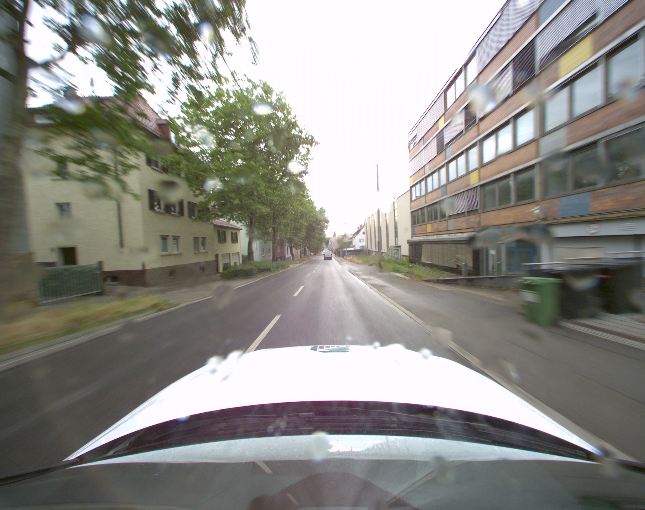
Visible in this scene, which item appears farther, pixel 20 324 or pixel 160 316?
pixel 160 316

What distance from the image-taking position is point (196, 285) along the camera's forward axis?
15.2 metres

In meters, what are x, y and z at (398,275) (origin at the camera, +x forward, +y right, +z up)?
(15.69, 4.61, -1.41)

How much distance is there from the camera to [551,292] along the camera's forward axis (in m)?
4.72

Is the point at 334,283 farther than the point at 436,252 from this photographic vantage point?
No

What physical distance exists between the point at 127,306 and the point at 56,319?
1.54 metres

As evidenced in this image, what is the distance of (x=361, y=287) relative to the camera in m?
11.1

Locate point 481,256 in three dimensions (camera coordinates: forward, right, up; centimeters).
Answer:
(1808, 1161, -20)

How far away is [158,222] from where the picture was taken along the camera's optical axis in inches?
653

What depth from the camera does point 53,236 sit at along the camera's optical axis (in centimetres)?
1510

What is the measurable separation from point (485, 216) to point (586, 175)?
5470 mm

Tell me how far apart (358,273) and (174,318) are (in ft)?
45.4

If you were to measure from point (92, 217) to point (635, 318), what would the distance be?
76.2 ft

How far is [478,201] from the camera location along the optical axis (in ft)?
60.4

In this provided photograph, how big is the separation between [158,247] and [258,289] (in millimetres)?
10099

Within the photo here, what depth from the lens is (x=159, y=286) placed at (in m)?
16.0

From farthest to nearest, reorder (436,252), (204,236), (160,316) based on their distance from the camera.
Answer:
1. (436,252)
2. (204,236)
3. (160,316)

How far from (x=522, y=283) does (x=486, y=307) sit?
4.76 feet

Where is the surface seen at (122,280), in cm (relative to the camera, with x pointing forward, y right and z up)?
(1525, -1291, -168)

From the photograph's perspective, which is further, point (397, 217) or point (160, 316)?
point (397, 217)

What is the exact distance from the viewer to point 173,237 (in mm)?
18391

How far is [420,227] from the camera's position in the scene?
30.0 m

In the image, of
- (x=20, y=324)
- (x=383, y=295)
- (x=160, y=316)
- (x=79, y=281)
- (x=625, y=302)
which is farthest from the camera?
(x=79, y=281)
